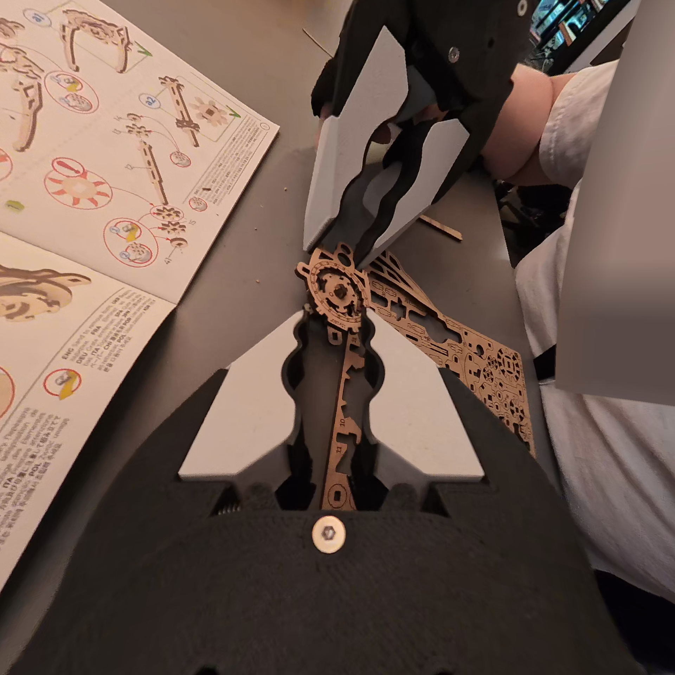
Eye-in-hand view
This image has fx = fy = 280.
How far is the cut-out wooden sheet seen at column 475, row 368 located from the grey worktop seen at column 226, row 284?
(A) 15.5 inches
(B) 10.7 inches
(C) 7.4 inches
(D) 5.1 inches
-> C
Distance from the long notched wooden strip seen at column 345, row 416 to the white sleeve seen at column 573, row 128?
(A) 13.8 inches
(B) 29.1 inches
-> A
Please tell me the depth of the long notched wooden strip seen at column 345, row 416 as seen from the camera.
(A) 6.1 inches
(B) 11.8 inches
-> A
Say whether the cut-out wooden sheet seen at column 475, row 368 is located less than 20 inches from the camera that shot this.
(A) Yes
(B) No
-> A
